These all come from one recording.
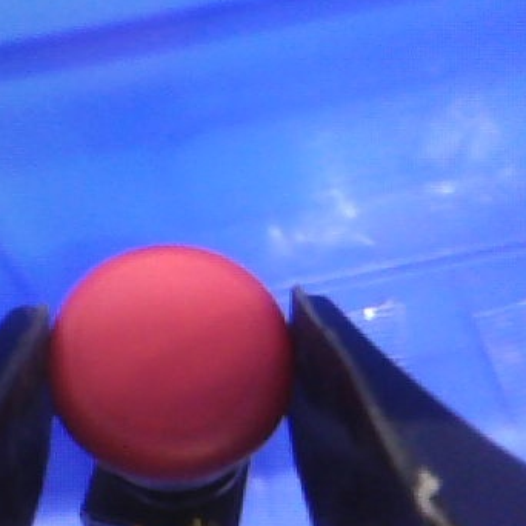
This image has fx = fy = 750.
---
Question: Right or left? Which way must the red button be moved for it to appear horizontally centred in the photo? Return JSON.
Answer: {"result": "right"}

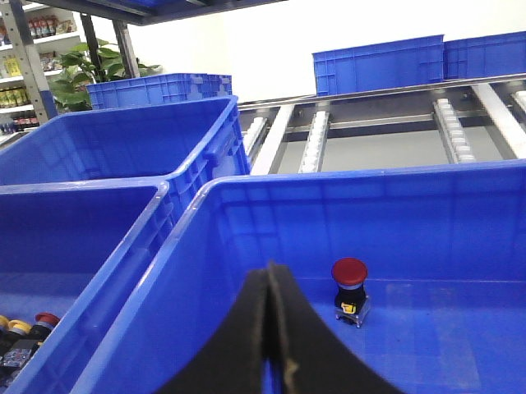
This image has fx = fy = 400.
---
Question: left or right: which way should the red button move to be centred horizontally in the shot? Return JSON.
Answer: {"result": "left"}

